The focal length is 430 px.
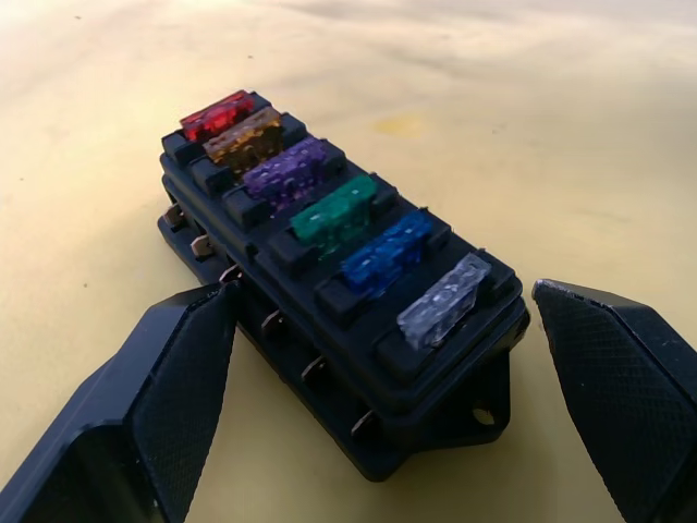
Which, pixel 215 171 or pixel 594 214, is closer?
pixel 215 171

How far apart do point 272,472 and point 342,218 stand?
0.057m

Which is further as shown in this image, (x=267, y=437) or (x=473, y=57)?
(x=473, y=57)

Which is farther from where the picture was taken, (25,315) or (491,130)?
(491,130)

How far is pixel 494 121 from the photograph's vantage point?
6.96 inches

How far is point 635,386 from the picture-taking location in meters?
0.066

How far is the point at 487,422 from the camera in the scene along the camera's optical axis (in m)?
0.093

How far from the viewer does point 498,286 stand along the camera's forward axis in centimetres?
8.7

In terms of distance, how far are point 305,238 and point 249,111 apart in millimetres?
53

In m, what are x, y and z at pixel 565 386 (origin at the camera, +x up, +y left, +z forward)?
(-0.026, -0.045, 0.088)

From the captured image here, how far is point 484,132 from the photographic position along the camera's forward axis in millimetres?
172

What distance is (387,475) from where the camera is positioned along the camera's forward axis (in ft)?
0.276

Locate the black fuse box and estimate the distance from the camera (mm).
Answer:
[327,326], 84 mm

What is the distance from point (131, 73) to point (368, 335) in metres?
0.180

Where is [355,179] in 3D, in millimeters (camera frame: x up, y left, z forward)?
(20, -2, 103)

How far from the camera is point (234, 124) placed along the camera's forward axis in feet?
0.391

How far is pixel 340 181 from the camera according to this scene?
0.362ft

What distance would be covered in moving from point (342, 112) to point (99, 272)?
109 millimetres
